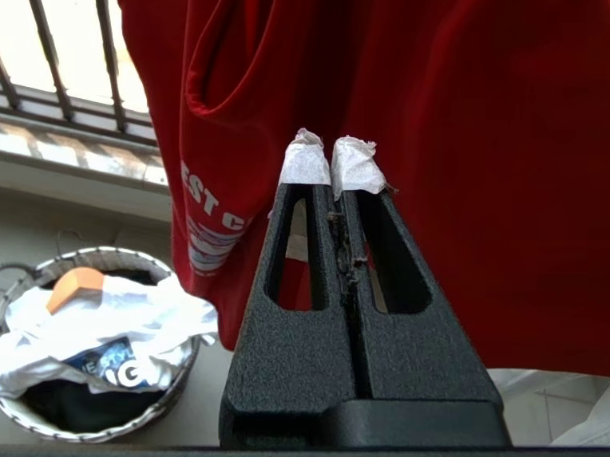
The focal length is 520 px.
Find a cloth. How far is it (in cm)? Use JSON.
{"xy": [109, 344], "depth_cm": 90.7}
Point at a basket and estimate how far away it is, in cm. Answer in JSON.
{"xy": [106, 258], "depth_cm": 101.5}
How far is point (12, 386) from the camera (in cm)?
86.7
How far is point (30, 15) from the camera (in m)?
1.019
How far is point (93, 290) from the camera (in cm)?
96.5
